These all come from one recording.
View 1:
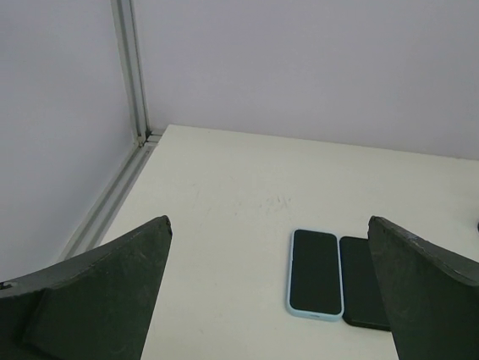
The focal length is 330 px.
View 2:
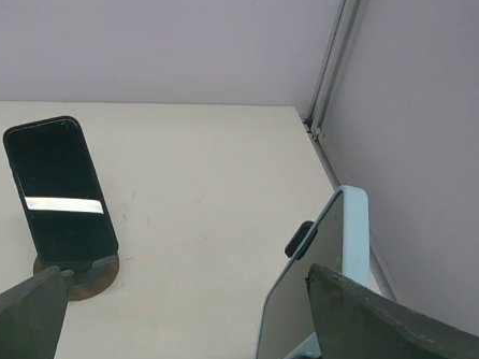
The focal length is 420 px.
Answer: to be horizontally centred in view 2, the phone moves right.
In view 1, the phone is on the right.
